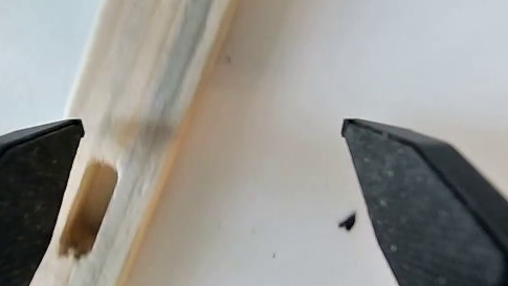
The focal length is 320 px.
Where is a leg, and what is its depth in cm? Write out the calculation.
Pixel: (168, 70)
Edge pixels: (79, 77), (187, 113)
Apparent size = √((187 − 79)² + (113 − 77)²) = 114 px
True size ≈ 3.7 cm
Depth = focal length × true size ÷ apparent size = 320 × 3.7 ÷ 114 = 10.4 cm
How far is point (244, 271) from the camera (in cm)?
11.9
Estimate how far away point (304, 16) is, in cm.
11.0
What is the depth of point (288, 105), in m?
0.112
